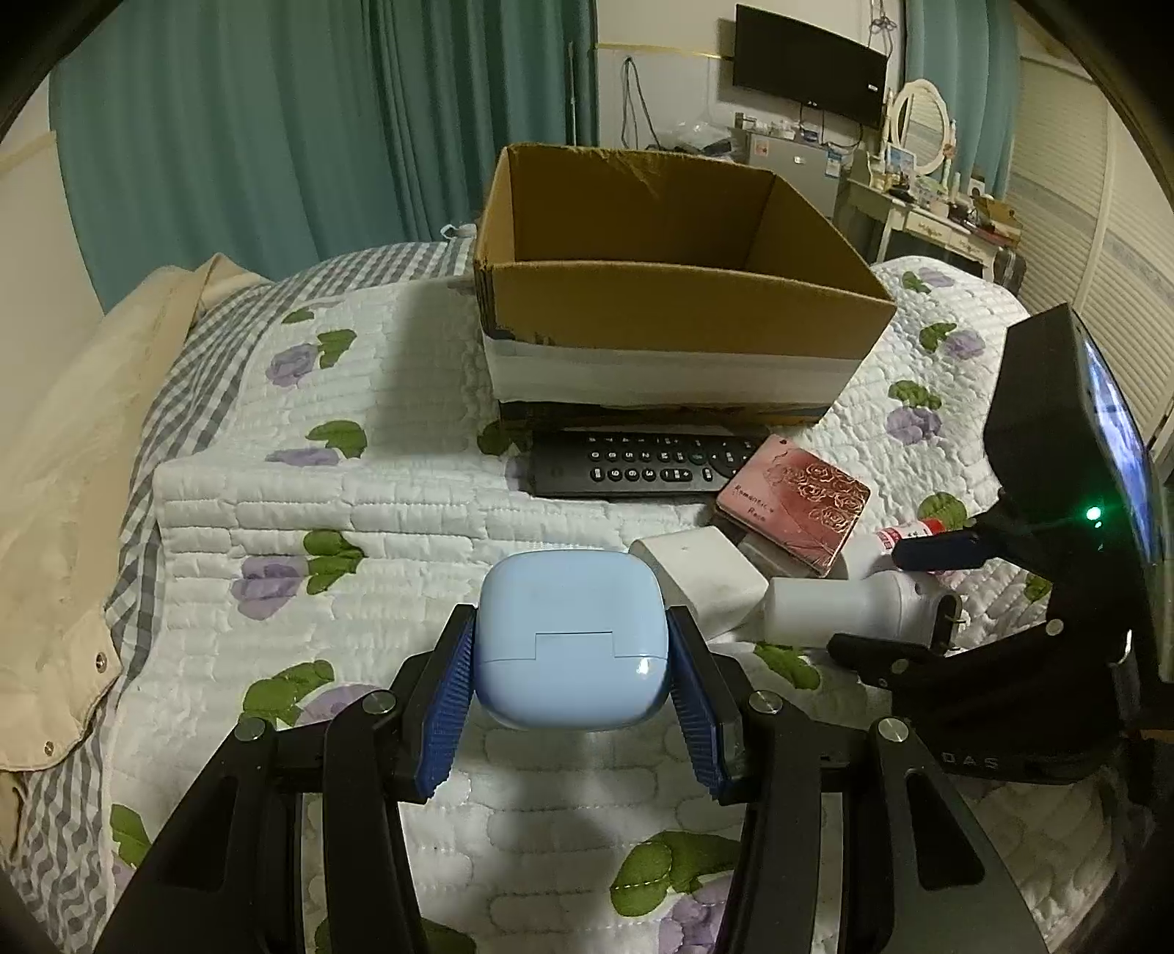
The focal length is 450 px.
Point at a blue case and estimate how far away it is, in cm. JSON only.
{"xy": [573, 639], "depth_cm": 9.6}
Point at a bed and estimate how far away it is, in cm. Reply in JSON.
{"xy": [412, 514], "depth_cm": 19.6}
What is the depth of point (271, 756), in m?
0.056
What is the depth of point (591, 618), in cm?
9.9
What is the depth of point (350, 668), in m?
0.140
